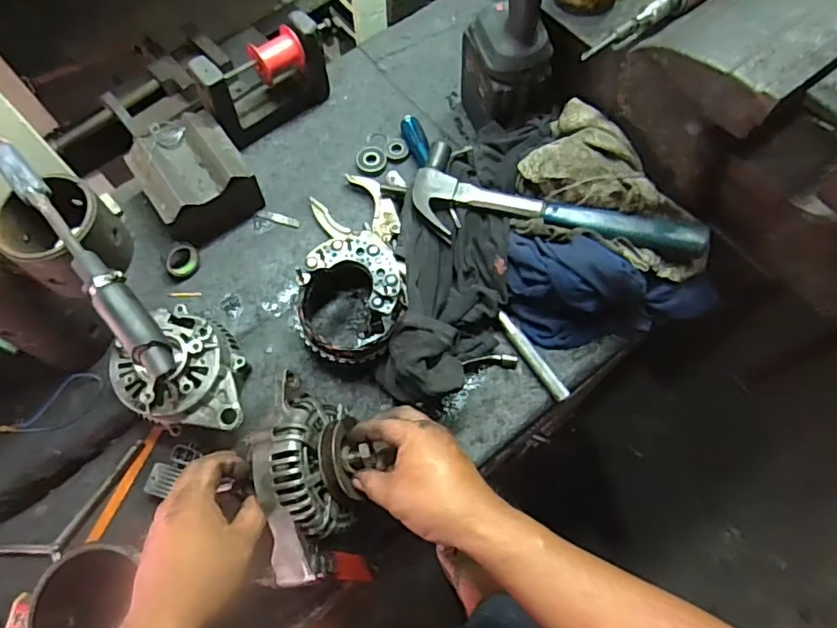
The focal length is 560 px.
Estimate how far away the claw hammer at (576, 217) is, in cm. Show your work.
Edges: (419, 169), (701, 257)
True span across the line of sight: about 34.0 cm
Span in the image = sqrt((701 - 419)^2 + (257 - 169)^2) = 295 px
Distance = focal length * true span / span in the image = 560 * 34.0 / 295 = 64.5 cm
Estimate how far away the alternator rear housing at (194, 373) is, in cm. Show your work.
Edges: (107, 368), (249, 368)
True span across the line of sight: about 15.7 cm
Span in the image = 249 - 107 = 142 px
Distance = focal length * true span / span in the image = 560 * 15.7 / 142 = 61.9 cm
